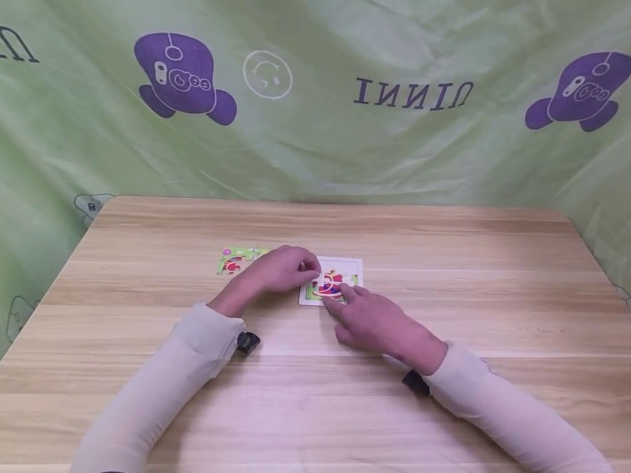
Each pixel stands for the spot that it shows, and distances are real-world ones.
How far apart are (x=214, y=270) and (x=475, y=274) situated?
0.483 m

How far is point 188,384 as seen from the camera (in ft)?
1.201

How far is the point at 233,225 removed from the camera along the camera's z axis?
63.2 cm

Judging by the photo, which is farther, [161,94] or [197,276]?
[197,276]

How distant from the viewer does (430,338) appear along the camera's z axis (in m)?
0.377

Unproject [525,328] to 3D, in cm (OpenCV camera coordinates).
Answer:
(34.8, 17.0, 49.1)

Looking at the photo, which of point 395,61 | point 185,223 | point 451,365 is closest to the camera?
point 451,365

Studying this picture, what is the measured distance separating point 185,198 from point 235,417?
1.571 feet

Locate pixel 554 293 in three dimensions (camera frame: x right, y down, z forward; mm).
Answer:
(435, 114, 534)

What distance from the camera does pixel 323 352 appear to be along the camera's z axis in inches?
18.39

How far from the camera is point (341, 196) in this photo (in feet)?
2.152

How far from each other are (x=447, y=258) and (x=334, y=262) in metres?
0.223

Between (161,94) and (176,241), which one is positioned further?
(176,241)

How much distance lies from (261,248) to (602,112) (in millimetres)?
645

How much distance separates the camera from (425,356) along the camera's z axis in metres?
0.361

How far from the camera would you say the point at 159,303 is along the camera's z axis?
521 millimetres

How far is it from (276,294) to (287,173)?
253 mm

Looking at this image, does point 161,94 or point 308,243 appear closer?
point 161,94

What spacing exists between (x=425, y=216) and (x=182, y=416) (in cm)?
58.1

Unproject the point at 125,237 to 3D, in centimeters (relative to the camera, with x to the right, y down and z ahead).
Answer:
(-36.7, 0.3, 61.2)

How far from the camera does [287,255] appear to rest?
0.469 metres

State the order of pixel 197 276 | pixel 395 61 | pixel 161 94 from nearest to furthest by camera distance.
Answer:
pixel 395 61
pixel 161 94
pixel 197 276

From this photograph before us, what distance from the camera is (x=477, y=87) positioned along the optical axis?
1.484ft
